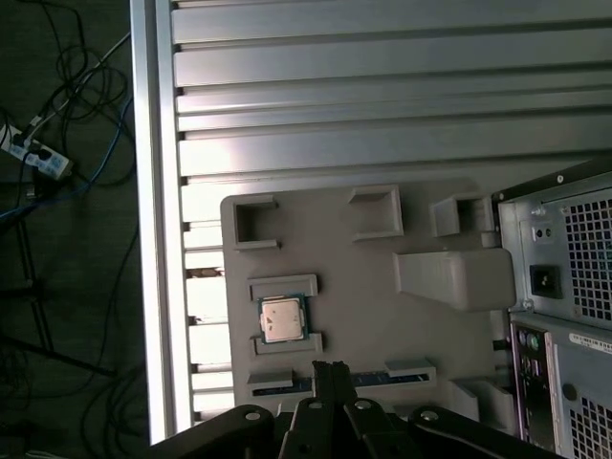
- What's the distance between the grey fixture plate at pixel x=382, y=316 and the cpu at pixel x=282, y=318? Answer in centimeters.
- 8.4 cm
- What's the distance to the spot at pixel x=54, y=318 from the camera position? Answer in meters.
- 1.150 m
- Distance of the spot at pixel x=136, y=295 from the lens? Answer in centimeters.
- 115.2 cm
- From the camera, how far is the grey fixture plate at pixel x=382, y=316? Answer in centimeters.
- 31.4 cm
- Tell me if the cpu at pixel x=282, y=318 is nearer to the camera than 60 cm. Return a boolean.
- True
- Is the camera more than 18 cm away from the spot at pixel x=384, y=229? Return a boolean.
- True
